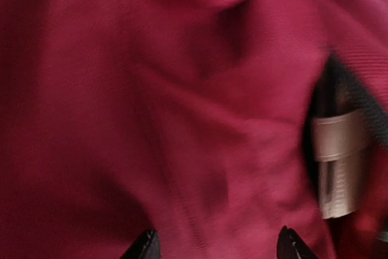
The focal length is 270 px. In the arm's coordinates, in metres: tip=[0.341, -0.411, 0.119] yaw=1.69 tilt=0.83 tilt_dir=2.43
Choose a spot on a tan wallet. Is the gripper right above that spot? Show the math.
Tan wallet: pixel (342, 163)
Where the gripper would land: (199, 227)
Offset right in the image ≈ 0.053 m
Offset up in the image ≈ 0.026 m
Image right, in the arm's axes = (cos(yaw), sin(yaw)) = (cos(1.69), sin(1.69)) = (-0.119, 0.993)
Image up, in the arm's axes = (-sin(yaw), cos(yaw)) = (-0.993, -0.119)
Move = offset right × image right + offset up × image up = 0.053 × (-0.119, 0.993) + 0.026 × (-0.993, -0.119) = (-0.032, 0.050) m
Target = tip + move = (0.341, -0.411) + (-0.032, 0.050) = (0.309, -0.361) m
Length of the move = √((-0.032)² + 0.050²) = 0.059 m
Lined up (within 0.02 m)? 0.059 ≥ 0.02, so no
